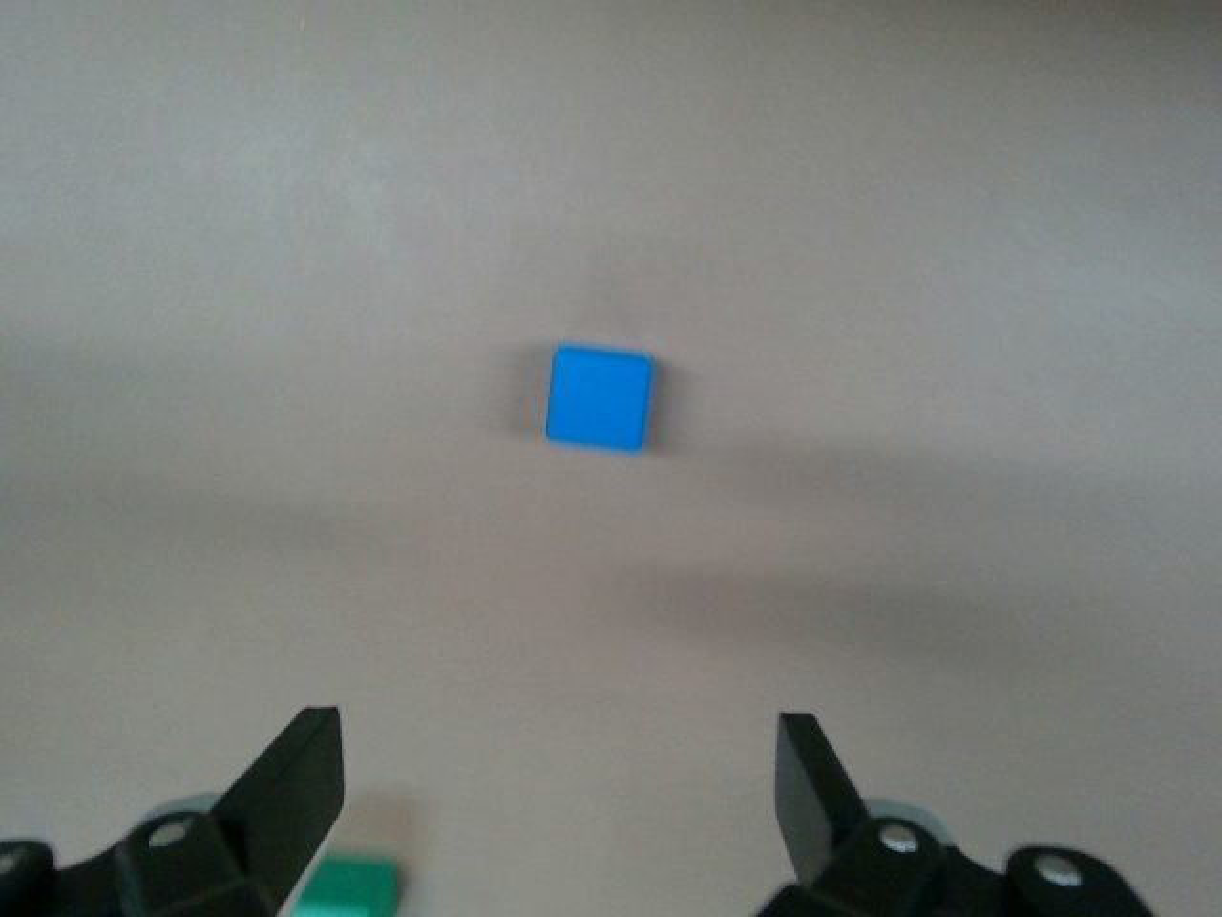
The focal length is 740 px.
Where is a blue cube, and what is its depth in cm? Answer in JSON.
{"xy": [600, 398], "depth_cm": 36.9}
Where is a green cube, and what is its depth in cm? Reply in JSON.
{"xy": [352, 889], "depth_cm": 47.2}
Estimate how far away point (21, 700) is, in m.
0.477
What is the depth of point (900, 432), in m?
0.422
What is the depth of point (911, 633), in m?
0.447
